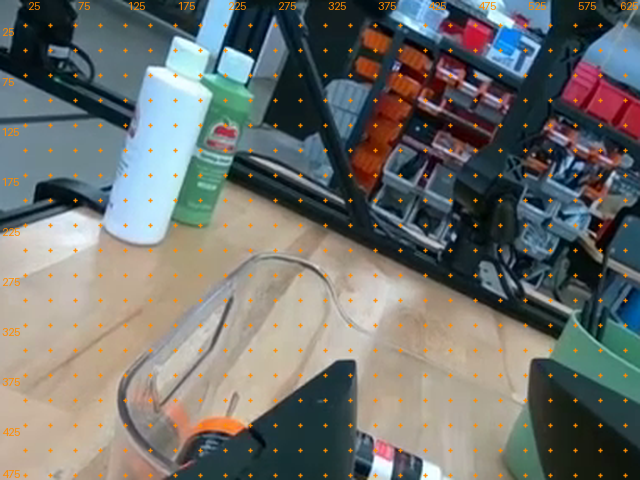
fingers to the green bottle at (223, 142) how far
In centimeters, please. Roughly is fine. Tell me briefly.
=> That's about 44cm.
